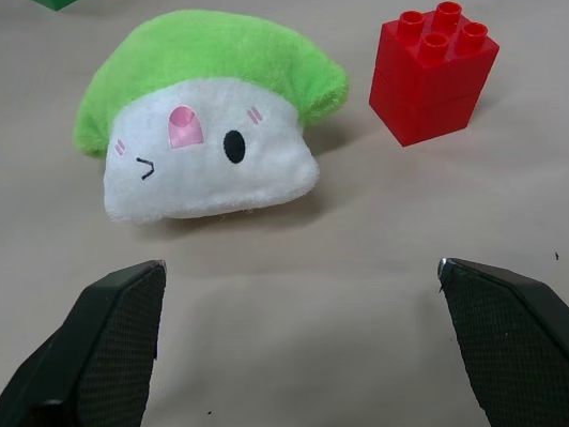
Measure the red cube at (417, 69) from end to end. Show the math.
Physical span ≈ 4.4 cm
Edge pixels: (376, 52), (479, 95)
Apparent span = √((479 − 376)² + (95 − 52)²) = 112 px
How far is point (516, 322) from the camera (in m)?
0.073
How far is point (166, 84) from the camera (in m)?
0.133
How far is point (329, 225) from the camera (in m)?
0.149
